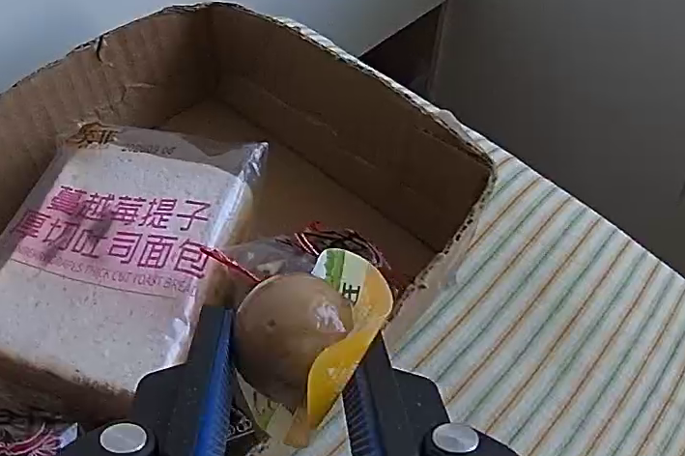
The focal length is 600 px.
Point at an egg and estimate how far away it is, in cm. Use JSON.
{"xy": [289, 321], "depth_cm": 9.7}
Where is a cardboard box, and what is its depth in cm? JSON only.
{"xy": [359, 155], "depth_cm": 25.5}
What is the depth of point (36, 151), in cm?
24.8
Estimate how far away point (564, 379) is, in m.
0.206
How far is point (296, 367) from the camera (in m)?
0.094
